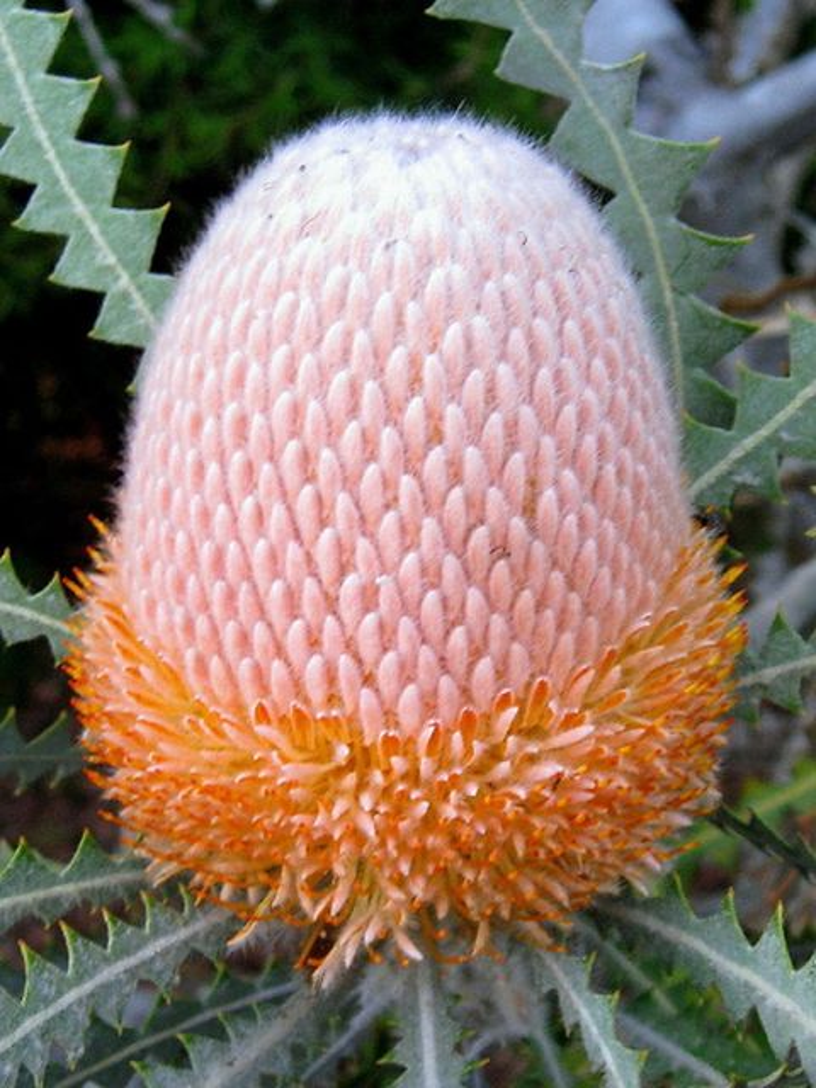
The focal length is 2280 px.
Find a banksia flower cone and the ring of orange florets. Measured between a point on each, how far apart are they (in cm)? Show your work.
Banksia flower cone: at (403, 558), depth ≈ 26.6 cm
Ring of orange florets: at (420, 789), depth ≈ 27.1 cm
Offset in the image plane ≈ 2.8 cm
Depth offset = 27.1 − 26.6 = 0.5 cm
Distance = √(offset in the image plane² + depth offset²) = √(2.8² + 0.5²) = 2.8 cm
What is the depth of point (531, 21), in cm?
31.2
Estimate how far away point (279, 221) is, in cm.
27.4
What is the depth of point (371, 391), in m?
0.264
